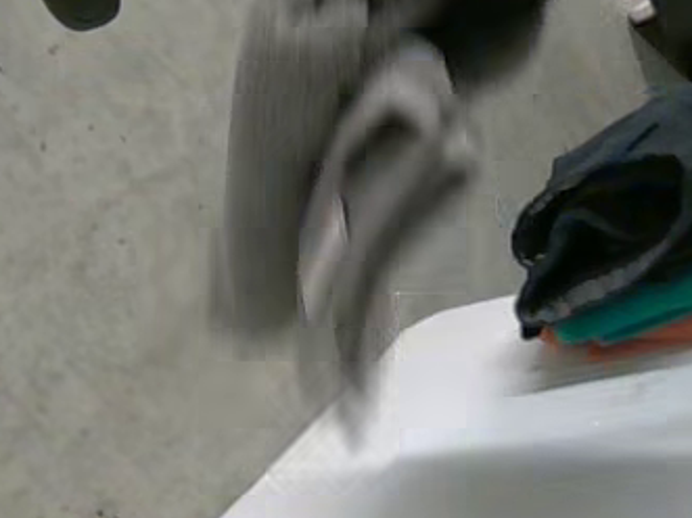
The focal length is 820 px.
Which of the two, pixel x=473, y=268 or pixel x=580, y=391, is further from the camera? Answer in a sentence.
=> In terms of distance to the camera, between pixel x=473, y=268 and pixel x=580, y=391 the larger belongs to pixel x=473, y=268.
If you stretched a string from pixel x=473, y=268 straight to pixel x=59, y=266, how long would it be? Answer in a sentence.
=> A straight line from pixel x=473, y=268 to pixel x=59, y=266 would be 573 millimetres long.
Say the depth of pixel x=440, y=310. Tell me briefly.
=> Pixel x=440, y=310 appears at a camera distance of 1049 millimetres.
How far is pixel x=128, y=159 to pixel x=440, y=310? Answer in a sentence.
=> A straight line from pixel x=128, y=159 to pixel x=440, y=310 would be 446 millimetres long.
Pixel x=302, y=487: less than 1000 millimetres from camera? (Y/N)
=> Y.
How far does the camera sit from pixel x=525, y=224? Answer in a sentence.
=> From the viewpoint of this photo, pixel x=525, y=224 is 611 millimetres away.
So is pixel x=128, y=159 further from the camera than 1000 millimetres, would you say? (Y/N)
=> N.
What is the distance between pixel x=302, y=487 and pixel x=525, y=224, measured point to point? Answer in a sentence.
=> Measured point to point, pixel x=302, y=487 and pixel x=525, y=224 are 315 millimetres apart.
